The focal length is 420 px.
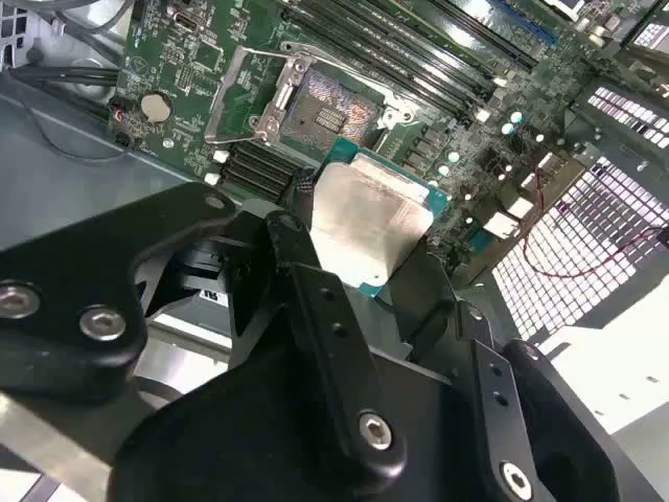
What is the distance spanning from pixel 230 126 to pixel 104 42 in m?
0.101

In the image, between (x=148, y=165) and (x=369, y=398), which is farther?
(x=148, y=165)

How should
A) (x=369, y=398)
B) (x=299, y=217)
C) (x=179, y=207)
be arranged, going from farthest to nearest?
(x=299, y=217), (x=179, y=207), (x=369, y=398)

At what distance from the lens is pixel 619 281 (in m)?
0.221

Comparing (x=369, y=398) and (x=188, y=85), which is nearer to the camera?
(x=369, y=398)

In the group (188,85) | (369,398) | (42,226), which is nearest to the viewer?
(369,398)

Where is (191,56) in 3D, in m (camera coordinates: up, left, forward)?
(0.128, 0.094, 0.275)

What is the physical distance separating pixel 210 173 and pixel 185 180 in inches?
0.97

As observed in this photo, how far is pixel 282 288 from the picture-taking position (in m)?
0.091

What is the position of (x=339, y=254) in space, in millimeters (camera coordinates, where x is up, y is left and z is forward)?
(-2, -2, 146)

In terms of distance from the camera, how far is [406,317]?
0.442 feet

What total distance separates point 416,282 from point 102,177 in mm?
236

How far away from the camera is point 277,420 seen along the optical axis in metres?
0.066

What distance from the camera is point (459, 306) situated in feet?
0.383

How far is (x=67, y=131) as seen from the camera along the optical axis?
11.53 inches

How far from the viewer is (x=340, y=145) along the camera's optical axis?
5.58 inches

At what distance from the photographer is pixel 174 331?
0.702 feet

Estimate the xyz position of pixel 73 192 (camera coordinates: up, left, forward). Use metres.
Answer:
(0.034, 0.159, 0.252)

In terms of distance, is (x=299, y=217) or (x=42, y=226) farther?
(x=42, y=226)

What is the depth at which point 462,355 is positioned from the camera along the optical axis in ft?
0.320

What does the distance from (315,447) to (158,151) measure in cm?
30.1

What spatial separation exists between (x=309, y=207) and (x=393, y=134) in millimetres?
192

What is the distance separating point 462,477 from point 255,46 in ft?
0.900
